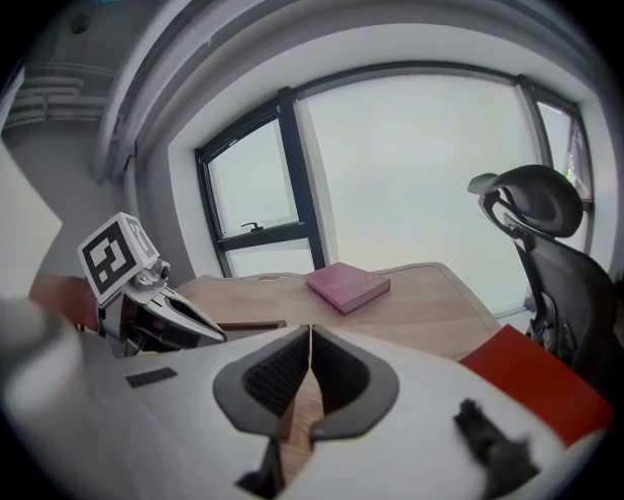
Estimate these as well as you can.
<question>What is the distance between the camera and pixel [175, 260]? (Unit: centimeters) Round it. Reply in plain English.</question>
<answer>The range from the camera to pixel [175, 260] is 109cm.</answer>
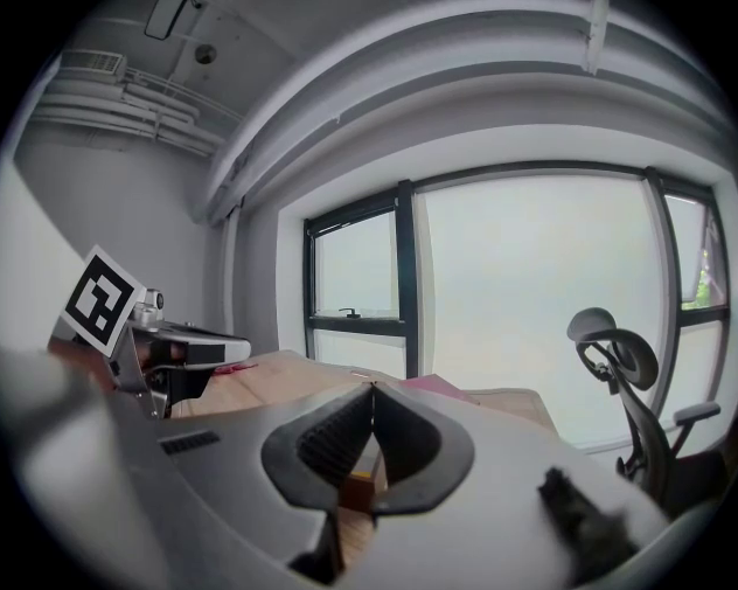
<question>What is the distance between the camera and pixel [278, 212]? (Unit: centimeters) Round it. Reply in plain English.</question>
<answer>The range from the camera to pixel [278, 212] is 127cm.</answer>
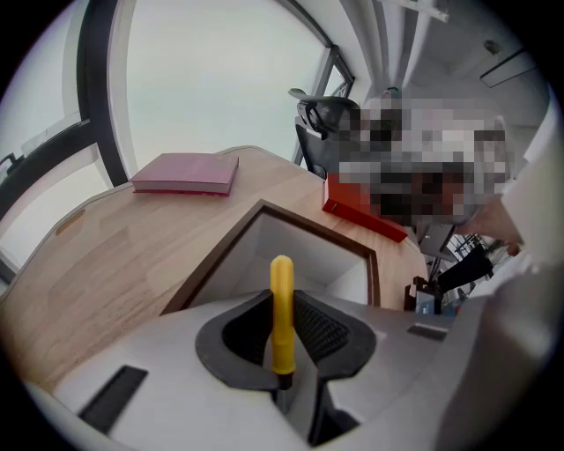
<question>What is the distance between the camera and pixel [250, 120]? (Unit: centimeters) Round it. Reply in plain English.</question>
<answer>The range from the camera to pixel [250, 120] is 82cm.</answer>
